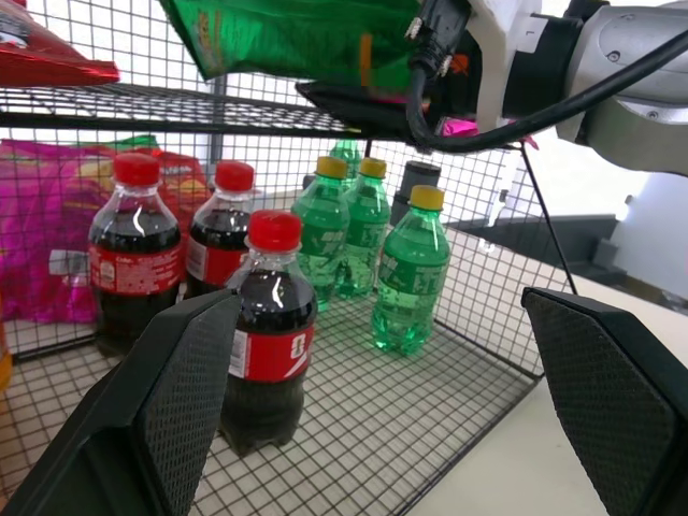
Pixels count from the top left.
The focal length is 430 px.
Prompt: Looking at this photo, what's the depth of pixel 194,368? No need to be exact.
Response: 3 in

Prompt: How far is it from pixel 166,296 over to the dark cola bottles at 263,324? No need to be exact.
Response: 5 in

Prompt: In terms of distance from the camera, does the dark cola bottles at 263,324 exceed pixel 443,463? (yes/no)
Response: No

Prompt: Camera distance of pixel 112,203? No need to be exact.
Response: 11 in

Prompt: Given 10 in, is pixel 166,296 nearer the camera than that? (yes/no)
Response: No

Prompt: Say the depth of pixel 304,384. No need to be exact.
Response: 14 in

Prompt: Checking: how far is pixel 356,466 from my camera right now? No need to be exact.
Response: 11 in

